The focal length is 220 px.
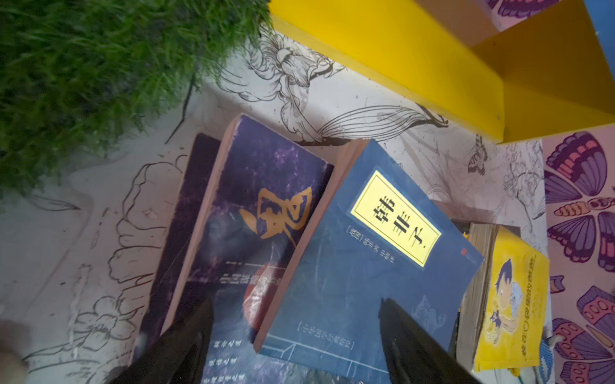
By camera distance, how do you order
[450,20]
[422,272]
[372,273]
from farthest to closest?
1. [450,20]
2. [422,272]
3. [372,273]

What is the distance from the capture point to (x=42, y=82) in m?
0.08

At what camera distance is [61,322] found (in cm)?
10.4

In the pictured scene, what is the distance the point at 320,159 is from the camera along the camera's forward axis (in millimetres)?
136

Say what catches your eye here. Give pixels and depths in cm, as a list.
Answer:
- yellow label [397,218]: 15.2 cm
- dark purple book [259,205]: 11.5 cm

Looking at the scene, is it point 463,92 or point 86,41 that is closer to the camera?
point 86,41

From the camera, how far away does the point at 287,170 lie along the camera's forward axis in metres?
0.12

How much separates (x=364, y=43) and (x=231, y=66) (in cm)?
13.6

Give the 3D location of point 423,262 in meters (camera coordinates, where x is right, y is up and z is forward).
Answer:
(0.103, -0.056, 0.172)

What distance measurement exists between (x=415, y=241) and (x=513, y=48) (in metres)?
0.46

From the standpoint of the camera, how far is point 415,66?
253 mm

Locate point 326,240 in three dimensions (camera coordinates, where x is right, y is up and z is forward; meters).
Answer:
(0.019, -0.030, 0.129)

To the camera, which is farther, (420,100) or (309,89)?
(420,100)

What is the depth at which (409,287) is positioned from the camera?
0.17 m

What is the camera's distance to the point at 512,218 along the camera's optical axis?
0.40 metres

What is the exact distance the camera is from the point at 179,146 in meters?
0.13

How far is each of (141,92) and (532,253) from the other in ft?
1.45

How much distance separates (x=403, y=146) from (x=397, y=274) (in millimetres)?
147
